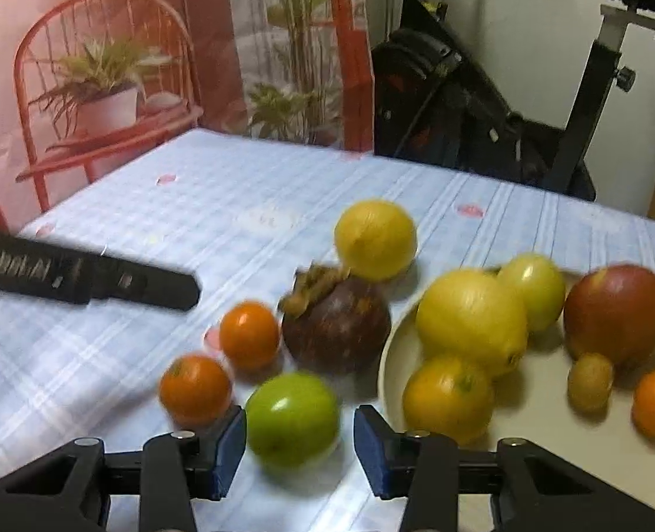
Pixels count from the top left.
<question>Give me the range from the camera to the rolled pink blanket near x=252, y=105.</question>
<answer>rolled pink blanket not visible</answer>
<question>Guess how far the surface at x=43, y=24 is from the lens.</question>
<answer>0.665 m</answer>
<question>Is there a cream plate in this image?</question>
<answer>yes</answer>
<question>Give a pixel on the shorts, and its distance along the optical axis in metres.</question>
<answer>no shorts in this image</answer>
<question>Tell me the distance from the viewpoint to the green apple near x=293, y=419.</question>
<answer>0.140 m</answer>
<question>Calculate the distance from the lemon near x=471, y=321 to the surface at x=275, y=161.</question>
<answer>0.377 m</answer>
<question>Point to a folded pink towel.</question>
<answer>folded pink towel not visible</answer>
